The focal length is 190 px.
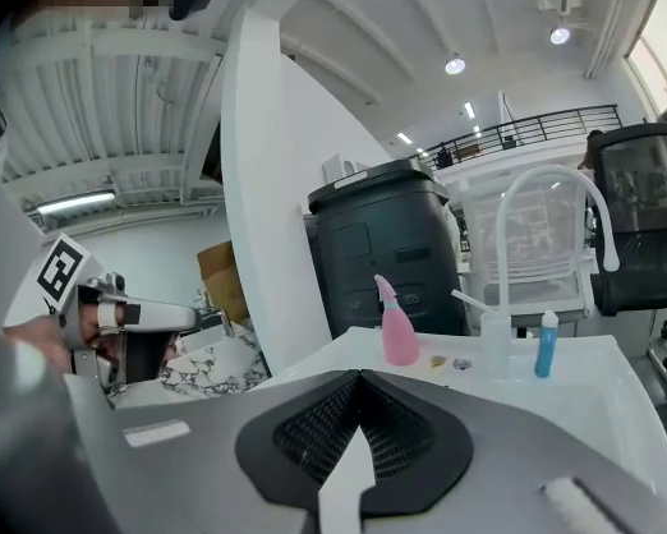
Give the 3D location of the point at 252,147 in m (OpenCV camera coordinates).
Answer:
(-0.313, -0.444, 0.652)

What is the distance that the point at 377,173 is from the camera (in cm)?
58.0

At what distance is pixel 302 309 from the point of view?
0.735 m

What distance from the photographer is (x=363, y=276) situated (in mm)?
718

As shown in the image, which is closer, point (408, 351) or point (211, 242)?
point (408, 351)

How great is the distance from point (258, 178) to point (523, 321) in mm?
1085

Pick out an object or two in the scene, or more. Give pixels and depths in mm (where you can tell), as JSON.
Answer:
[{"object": "white arched faucet", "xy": [502, 248], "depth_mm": 232}, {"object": "clear tumbler", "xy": [496, 340]}, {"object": "small blue bottle", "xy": [544, 343]}]

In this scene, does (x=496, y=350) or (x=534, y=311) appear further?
(x=534, y=311)

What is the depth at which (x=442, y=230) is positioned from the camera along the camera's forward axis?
0.603 m

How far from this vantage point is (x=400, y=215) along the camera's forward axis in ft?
2.047

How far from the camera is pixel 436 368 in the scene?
1.097 feet

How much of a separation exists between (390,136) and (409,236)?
5923 millimetres

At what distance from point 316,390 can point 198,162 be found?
119.72 inches

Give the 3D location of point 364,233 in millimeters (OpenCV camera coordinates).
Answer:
(113, -125, 694)

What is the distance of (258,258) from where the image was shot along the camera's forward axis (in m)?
0.648

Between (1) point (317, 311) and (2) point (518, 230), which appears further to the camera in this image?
(1) point (317, 311)

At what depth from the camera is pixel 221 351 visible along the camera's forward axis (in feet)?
2.530

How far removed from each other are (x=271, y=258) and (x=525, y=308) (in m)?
0.924
